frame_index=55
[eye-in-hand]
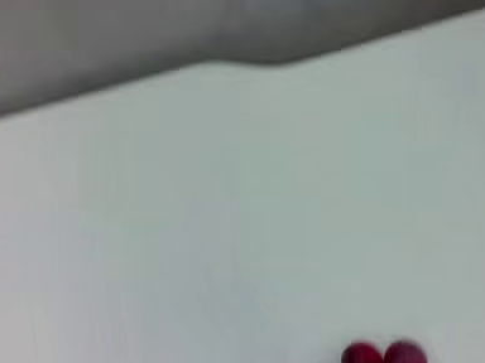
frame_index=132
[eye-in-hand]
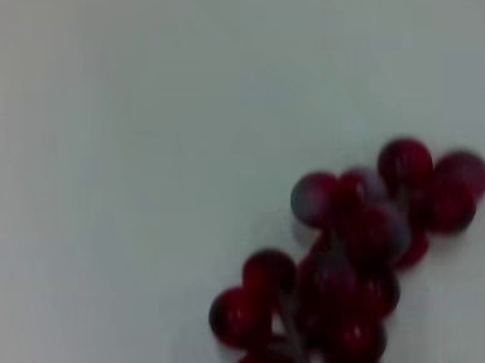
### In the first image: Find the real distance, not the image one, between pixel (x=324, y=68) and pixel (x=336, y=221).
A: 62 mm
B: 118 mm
B

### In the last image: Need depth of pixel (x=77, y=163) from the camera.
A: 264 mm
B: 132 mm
A

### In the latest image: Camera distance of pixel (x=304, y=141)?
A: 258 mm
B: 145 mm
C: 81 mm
A

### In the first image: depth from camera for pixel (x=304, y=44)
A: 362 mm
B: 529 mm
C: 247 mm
B

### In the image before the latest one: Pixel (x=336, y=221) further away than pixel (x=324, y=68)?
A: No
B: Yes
A

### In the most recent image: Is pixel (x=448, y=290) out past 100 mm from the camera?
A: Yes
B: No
A

